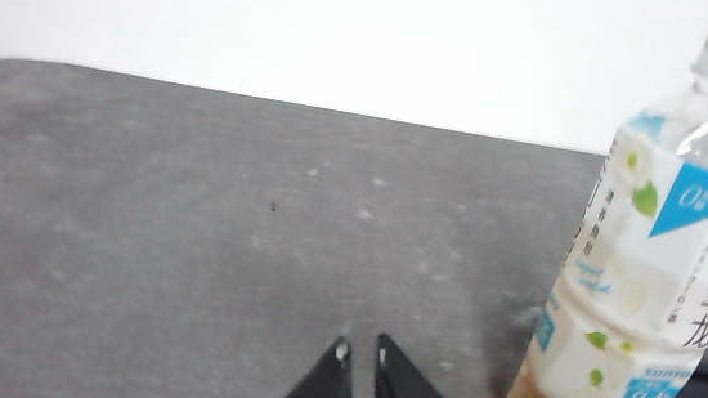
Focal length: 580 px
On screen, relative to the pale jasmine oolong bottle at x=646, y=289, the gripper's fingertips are lower.
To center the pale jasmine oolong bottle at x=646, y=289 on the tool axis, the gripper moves 10.1 centimeters right and 2.9 centimeters down.
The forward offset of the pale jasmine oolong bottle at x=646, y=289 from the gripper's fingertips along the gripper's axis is 8.4 centimeters.
